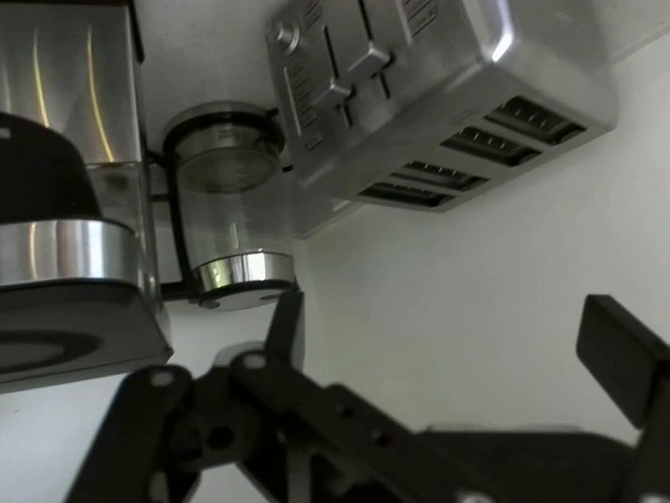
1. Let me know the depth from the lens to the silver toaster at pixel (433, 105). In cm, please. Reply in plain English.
From the lens, the silver toaster at pixel (433, 105) is about 43.3 cm away.
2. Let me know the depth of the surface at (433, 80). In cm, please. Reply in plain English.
The photo places the surface at (433, 80) at a depth of 41.8 cm.
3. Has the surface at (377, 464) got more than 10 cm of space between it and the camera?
nope
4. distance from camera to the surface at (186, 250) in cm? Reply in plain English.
The surface at (186, 250) appears at a camera distance of 69.8 cm.
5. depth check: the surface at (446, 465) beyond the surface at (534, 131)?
nope
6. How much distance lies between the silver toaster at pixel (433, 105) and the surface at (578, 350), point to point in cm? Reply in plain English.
The vector from the silver toaster at pixel (433, 105) to the surface at (578, 350) has a length of 31.4 cm.
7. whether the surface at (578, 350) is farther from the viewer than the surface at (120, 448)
yep
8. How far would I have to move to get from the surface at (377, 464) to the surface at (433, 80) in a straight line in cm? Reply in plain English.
In the real scene, the surface at (377, 464) and the surface at (433, 80) are separated by 38.8 cm, point to point.
